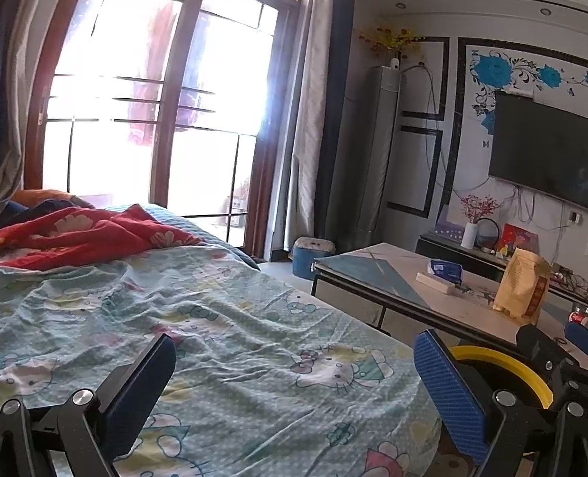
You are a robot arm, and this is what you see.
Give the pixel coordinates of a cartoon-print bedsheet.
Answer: <220, 336>
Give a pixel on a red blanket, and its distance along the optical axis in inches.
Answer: <68, 236>, 18.0 inches
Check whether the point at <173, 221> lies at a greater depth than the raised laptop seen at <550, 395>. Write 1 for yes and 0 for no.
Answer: I can't answer that: there isn't a raised laptop in the photo.
